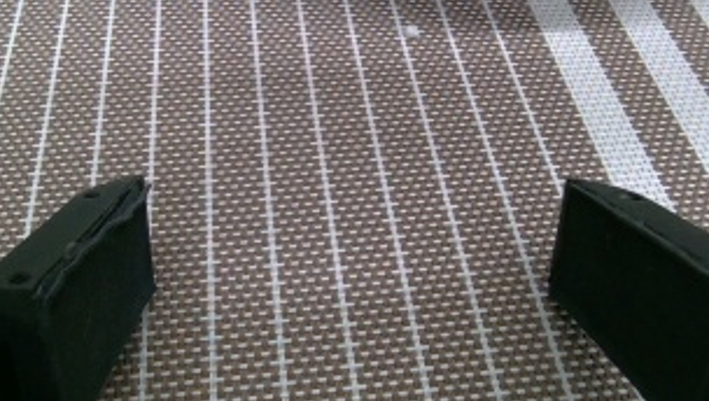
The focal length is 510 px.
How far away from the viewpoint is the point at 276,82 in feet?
0.412

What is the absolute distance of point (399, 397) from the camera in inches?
3.79

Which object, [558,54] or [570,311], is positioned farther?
[558,54]

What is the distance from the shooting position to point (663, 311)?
0.072 meters

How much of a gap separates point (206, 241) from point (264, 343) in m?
0.025

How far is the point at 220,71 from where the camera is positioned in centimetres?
12.6

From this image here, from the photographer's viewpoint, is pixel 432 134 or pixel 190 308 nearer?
pixel 190 308

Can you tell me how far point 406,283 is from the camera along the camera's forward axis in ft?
0.347

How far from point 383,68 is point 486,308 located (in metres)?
0.064

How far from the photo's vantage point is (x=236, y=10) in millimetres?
136

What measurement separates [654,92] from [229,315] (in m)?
0.116

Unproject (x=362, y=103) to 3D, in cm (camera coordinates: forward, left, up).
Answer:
(12.5, -0.2, 2.4)

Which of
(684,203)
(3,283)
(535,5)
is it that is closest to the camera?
(3,283)

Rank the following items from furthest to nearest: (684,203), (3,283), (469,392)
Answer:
(684,203), (469,392), (3,283)

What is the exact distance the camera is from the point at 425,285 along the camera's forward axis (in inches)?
4.17

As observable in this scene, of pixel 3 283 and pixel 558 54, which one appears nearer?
pixel 3 283

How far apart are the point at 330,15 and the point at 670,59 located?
0.090 meters

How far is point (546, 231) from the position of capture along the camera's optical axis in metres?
0.113

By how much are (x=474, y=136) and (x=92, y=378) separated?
0.094 meters

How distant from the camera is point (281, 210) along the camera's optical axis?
0.110 meters

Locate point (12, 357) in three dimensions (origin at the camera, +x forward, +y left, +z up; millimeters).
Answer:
(59, 42, -19)

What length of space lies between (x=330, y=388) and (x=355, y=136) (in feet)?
0.184

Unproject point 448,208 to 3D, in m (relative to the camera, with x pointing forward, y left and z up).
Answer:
(0.114, -0.020, -0.002)
